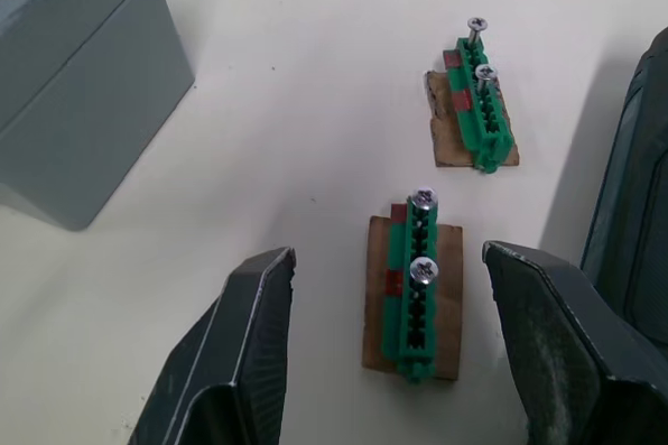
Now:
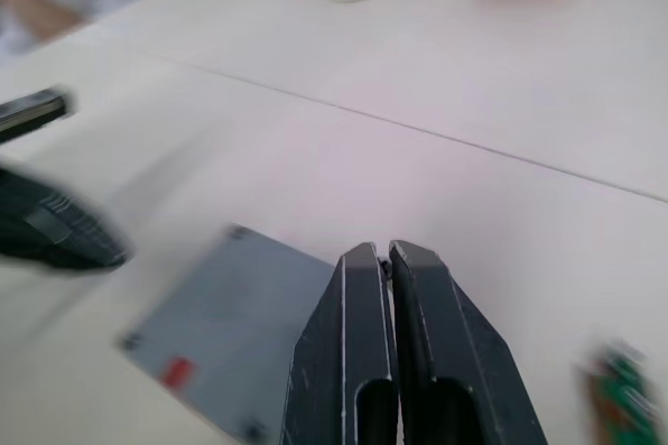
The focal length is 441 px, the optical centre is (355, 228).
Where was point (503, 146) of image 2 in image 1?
out of view
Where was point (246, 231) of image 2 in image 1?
moved
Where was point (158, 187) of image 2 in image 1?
out of view
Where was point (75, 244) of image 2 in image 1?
out of view
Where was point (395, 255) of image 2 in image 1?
on the gripper
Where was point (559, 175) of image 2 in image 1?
out of view
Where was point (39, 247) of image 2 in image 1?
out of view
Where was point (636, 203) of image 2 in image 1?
out of view
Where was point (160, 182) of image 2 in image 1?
out of view
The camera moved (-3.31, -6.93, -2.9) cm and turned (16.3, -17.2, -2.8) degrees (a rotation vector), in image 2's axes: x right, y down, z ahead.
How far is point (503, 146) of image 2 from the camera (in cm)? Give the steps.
Same point in image 1: out of view, so can't triangulate
Depth ≈ 28.6 cm
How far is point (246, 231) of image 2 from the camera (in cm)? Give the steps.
Same point in image 1: it moved, so can't triangulate
Depth ≈ 18.6 cm
